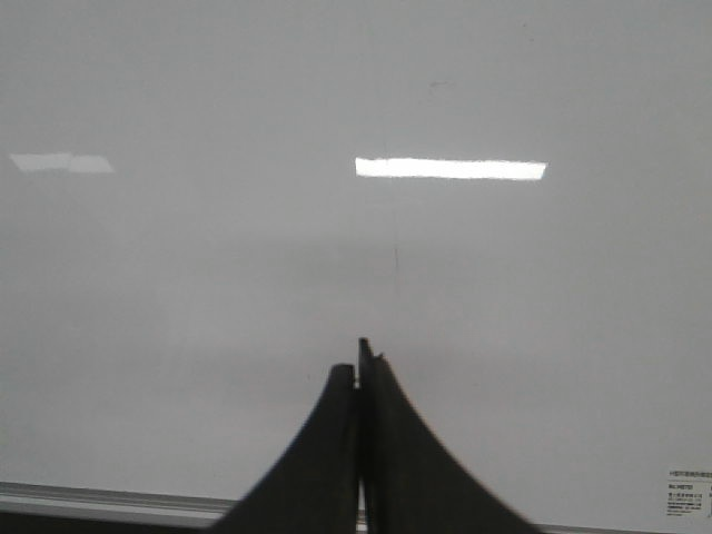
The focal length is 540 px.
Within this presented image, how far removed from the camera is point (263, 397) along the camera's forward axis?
1.101 ft

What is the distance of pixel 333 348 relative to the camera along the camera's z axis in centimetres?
32.8

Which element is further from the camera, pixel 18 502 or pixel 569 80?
pixel 18 502

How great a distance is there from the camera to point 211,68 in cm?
31.4

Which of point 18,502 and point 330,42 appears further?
point 18,502

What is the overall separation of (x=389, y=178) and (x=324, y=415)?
233 mm

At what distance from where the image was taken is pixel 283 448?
0.340 meters

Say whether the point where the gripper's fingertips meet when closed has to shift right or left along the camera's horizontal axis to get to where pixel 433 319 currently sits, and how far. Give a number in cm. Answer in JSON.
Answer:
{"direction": "right", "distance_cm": 4.2}

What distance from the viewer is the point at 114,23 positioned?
0.316 m

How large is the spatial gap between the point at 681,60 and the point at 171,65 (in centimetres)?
27.8

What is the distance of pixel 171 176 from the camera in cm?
32.7

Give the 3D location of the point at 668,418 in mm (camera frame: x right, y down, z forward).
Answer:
(176, 94, 315)

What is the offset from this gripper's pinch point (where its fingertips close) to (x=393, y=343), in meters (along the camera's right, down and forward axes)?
(0.019, 0.021, 0.207)

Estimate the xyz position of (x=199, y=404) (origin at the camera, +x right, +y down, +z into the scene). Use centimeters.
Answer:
(-10.0, 9.3, 34.1)

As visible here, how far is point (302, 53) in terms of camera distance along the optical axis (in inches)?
12.07

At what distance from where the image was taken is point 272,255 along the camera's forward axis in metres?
0.325

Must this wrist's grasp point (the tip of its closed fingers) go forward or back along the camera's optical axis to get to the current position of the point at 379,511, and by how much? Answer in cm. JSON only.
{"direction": "back", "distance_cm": 4.5}

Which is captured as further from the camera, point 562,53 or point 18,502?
point 18,502

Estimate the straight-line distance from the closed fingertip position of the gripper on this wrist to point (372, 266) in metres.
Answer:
0.204

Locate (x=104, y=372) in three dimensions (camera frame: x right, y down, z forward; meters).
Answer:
(-0.161, 0.073, 0.345)

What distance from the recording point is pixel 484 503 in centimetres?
6.7

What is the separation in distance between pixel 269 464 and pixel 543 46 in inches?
11.50

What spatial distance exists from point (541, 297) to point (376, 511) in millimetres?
255

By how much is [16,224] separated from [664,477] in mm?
414

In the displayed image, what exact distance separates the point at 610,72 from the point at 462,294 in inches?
5.61
